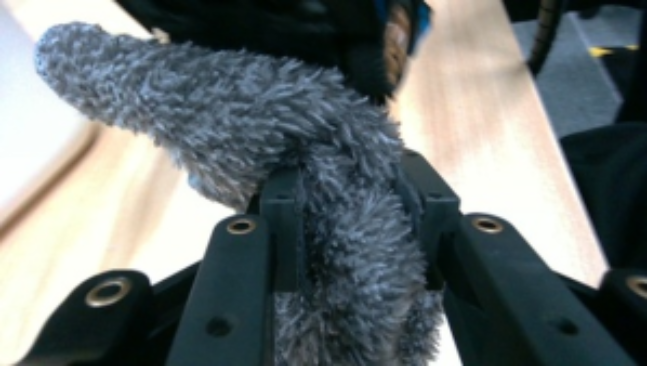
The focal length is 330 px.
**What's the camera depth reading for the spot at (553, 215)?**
I'd estimate 15.4 cm.

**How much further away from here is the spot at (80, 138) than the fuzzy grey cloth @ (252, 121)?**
Estimated 12.9 cm.

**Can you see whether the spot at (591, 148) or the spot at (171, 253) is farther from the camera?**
The spot at (591, 148), I'd say.

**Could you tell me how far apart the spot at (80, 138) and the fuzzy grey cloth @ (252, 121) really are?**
It comes to 19.4 cm.

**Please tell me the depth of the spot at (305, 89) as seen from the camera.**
It's about 9.1 cm away.

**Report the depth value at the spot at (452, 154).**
That's 18.3 cm.

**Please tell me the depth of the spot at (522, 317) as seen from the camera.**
I'd say 5.0 cm.

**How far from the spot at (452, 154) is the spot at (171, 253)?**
15.9 cm

